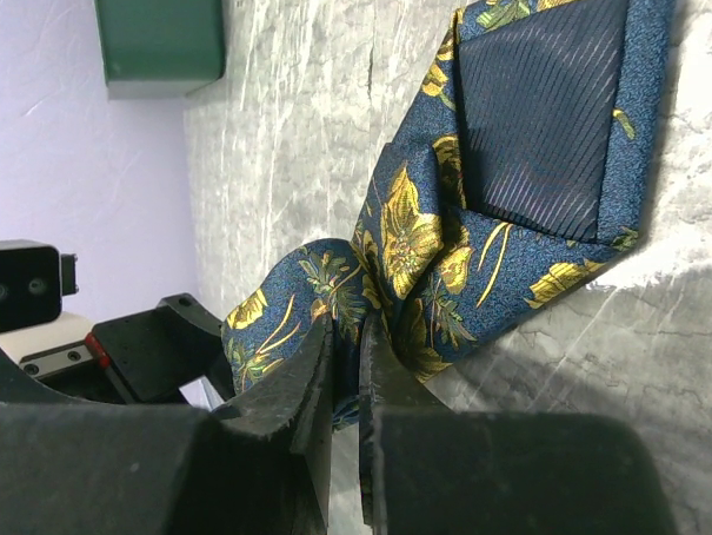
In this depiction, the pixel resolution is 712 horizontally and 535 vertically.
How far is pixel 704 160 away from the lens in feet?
0.243

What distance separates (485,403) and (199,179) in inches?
19.07

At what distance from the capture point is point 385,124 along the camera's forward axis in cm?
16.1

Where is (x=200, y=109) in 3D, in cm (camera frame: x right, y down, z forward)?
(-16.1, -16.4, 48.2)

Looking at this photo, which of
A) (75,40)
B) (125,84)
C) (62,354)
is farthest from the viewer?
(75,40)

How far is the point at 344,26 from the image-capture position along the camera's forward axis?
18.0 cm

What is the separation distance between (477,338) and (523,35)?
2.78 inches

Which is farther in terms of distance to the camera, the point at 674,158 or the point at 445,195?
the point at 445,195

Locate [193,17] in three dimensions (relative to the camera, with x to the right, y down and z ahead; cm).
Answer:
(-11.7, -18.0, 33.4)

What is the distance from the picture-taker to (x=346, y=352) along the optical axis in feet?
0.396

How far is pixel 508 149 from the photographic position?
0.103 meters

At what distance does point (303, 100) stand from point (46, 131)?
1.673 feet

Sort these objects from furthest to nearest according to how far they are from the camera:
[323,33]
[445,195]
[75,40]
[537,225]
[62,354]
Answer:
[75,40] → [62,354] → [323,33] → [445,195] → [537,225]

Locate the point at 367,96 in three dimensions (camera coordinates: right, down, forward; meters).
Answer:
(0.004, -0.063, 0.170)

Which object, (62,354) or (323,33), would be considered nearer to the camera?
(323,33)

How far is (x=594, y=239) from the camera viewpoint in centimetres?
8.8

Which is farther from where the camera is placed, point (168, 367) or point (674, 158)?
point (168, 367)

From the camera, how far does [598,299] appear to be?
95mm

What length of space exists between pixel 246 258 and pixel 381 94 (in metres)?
0.242

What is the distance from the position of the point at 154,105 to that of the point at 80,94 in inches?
3.34

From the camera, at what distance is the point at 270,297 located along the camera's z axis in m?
0.159

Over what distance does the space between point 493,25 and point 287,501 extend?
0.103 metres

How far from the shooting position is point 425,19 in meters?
0.134
